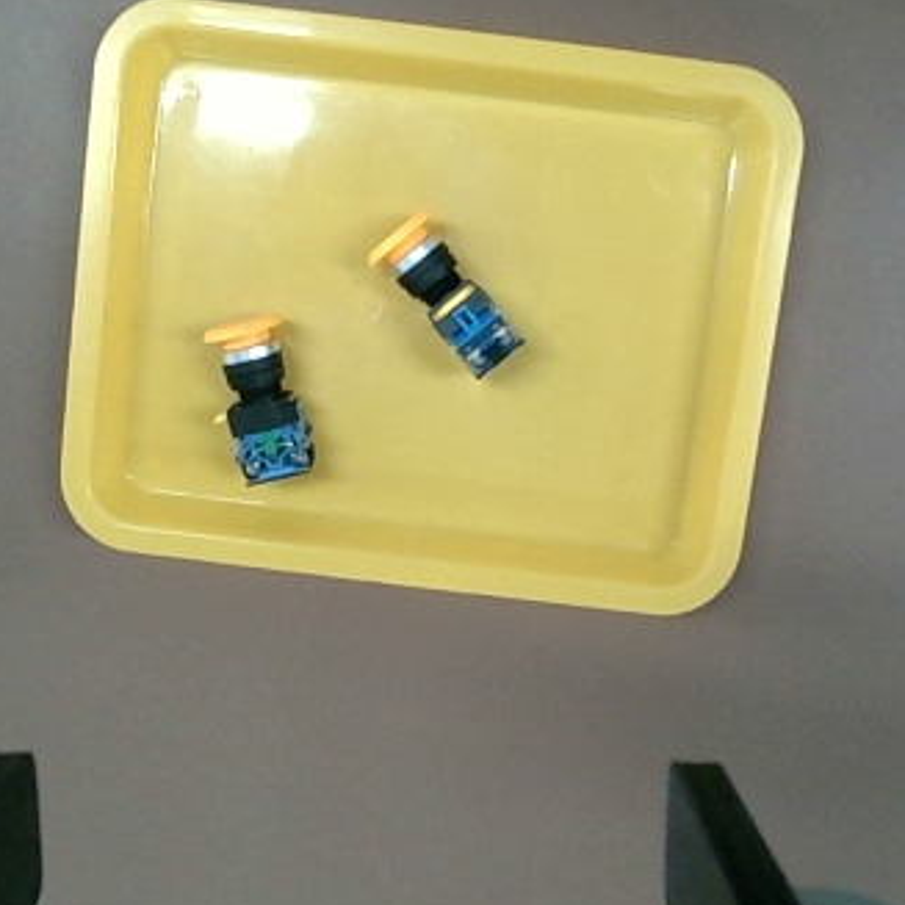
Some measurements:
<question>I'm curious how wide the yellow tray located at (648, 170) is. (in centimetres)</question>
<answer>33.9 centimetres</answer>
